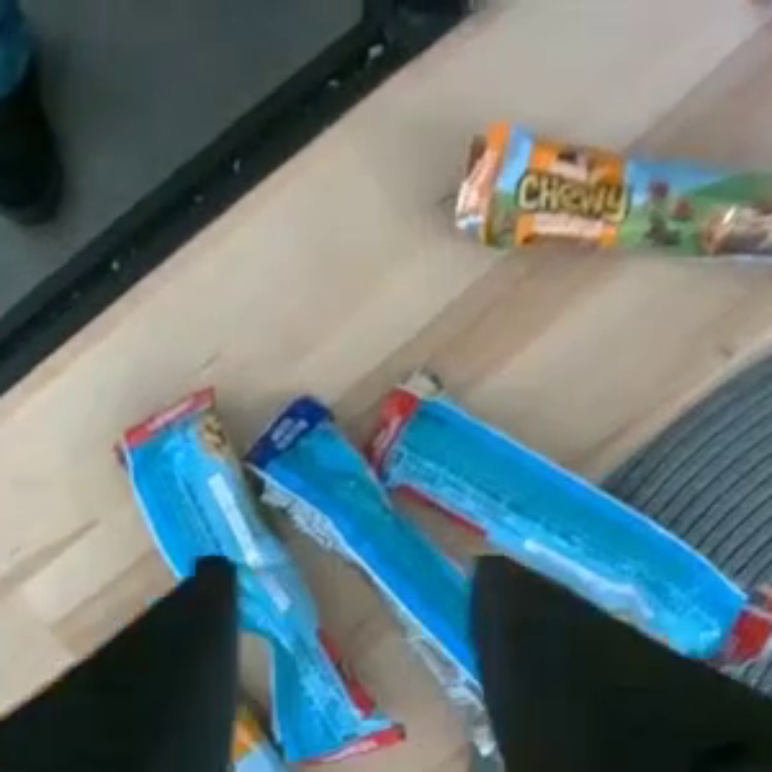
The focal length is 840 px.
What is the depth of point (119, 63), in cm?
113.1
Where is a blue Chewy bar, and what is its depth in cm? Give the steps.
Location: (191, 492)
Endpoints: (155, 417), (345, 756)
Apparent span = √((345 − 155)² + (756 − 417)²) = 389 px
Real span ≈ 11.7 cm
Distance from the camera = focal length × real span ÷ apparent span = 840 × 11.7 ÷ 389 = 25.3 cm
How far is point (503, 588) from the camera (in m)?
0.096
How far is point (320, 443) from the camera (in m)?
0.254
